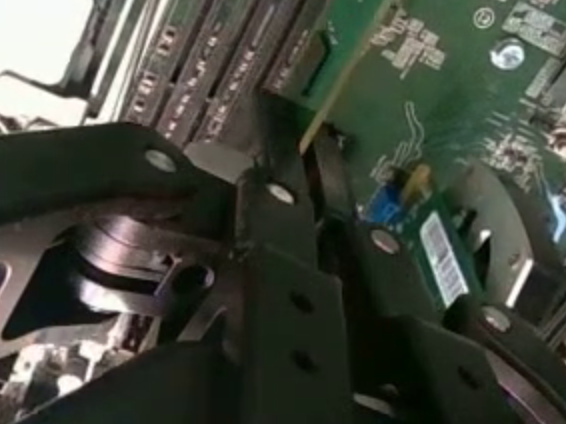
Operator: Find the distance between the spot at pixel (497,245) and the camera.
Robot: I'd say 0.169 m.
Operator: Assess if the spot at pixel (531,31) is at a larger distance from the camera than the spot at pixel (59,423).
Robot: Yep.
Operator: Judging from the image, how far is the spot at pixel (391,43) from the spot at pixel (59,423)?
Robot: It comes to 0.151 m.
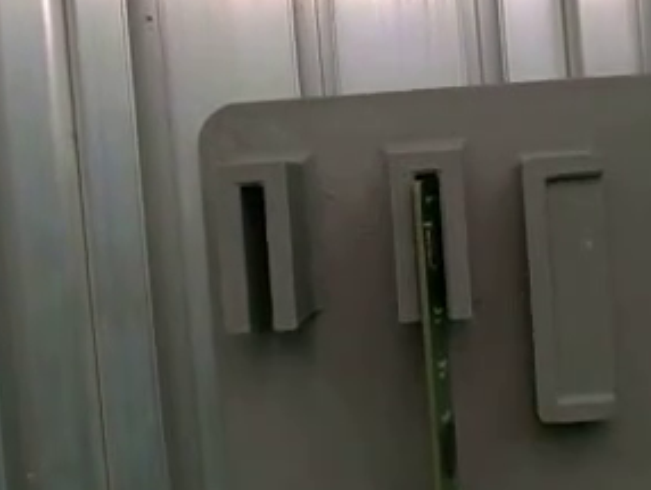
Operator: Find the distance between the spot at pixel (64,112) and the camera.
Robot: I'd say 0.222 m.
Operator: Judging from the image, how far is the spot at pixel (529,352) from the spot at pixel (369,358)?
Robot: It comes to 0.036 m.
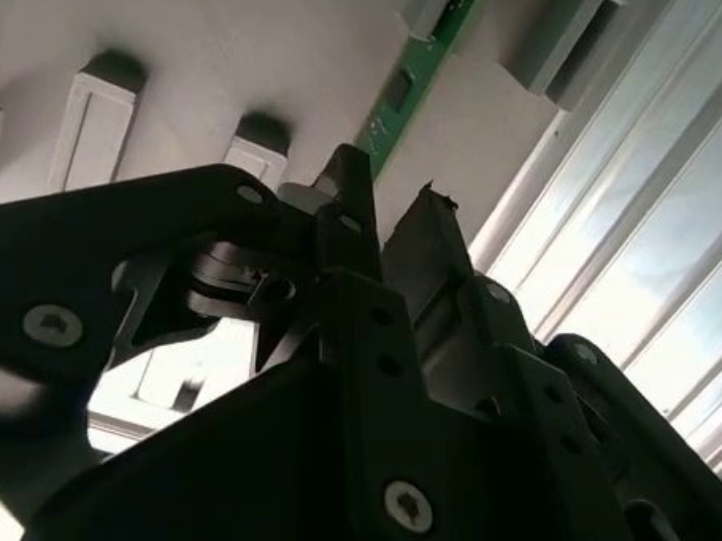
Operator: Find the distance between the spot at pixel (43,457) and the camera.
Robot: I'd say 0.069 m.
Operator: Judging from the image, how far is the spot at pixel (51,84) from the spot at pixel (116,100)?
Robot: It comes to 0.024 m.
